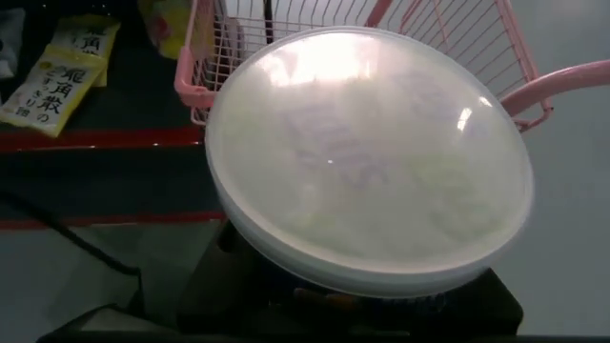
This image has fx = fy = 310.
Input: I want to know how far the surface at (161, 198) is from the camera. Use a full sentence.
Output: The surface at (161, 198) has a depth from the camera of 984 mm.
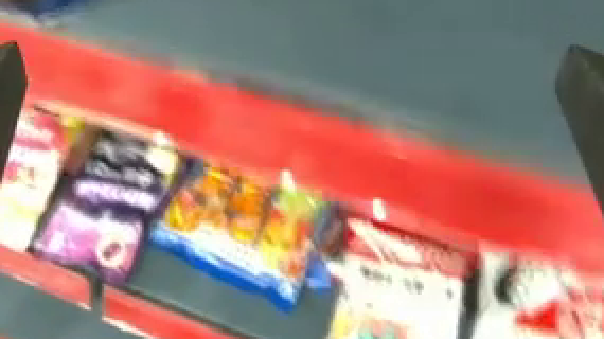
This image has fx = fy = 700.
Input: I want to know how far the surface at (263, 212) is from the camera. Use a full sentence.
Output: The surface at (263, 212) has a depth from the camera of 720 mm.
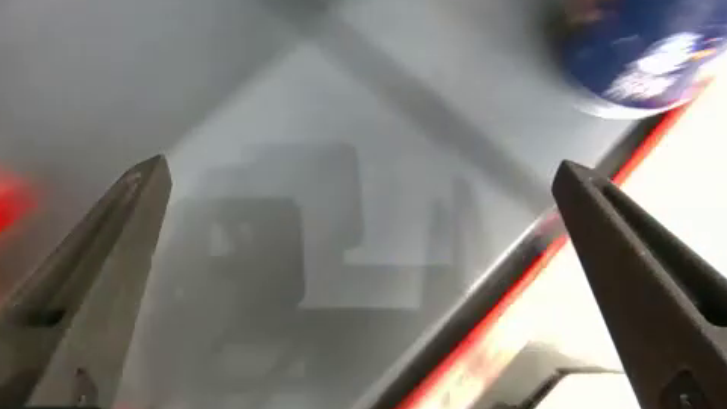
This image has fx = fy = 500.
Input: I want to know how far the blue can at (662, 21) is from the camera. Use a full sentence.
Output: The blue can at (662, 21) has a depth from the camera of 175 mm.
